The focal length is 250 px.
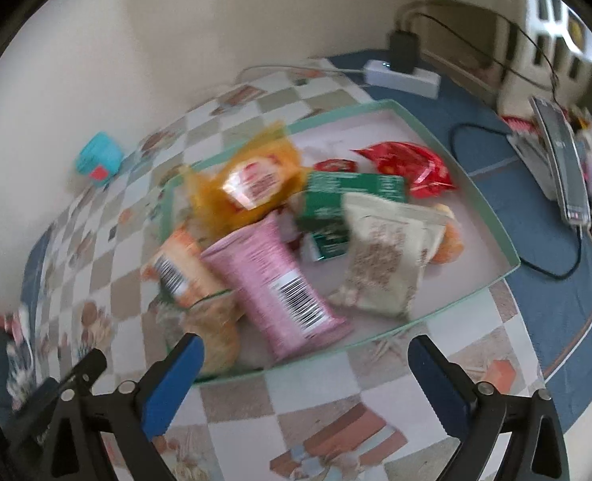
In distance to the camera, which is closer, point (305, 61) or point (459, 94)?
point (459, 94)

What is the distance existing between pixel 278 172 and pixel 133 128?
44.8 centimetres

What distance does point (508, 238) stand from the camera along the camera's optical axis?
13.9 cm

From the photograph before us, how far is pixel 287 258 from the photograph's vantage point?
16.5 cm

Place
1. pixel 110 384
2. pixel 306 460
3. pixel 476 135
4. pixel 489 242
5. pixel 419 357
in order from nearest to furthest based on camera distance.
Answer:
pixel 419 357 < pixel 306 460 < pixel 489 242 < pixel 110 384 < pixel 476 135

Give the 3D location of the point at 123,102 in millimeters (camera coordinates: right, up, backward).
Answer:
(-348, 289, -348)

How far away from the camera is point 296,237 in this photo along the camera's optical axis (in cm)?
19.1

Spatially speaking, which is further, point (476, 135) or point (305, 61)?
point (305, 61)

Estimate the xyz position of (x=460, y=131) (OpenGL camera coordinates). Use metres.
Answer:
(0.206, 0.145, -0.239)

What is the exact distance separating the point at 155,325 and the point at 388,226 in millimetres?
234

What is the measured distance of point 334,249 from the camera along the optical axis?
18.2 centimetres

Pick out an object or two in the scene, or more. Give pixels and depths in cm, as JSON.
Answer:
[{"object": "pink packet", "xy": [278, 285], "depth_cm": 15.4}, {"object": "orange packet", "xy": [176, 269], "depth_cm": 17.3}, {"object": "yellow bag", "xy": [252, 181], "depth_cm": 17.2}, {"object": "green-rimmed tray", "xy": [495, 229], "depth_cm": 15.4}]

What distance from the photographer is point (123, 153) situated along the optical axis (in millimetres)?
432

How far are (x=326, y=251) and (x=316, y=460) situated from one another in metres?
0.16

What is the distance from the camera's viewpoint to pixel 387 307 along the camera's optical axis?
0.15 metres

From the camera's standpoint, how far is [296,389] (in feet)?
0.52

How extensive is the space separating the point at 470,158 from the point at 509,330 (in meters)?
0.19

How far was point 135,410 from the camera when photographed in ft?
0.17
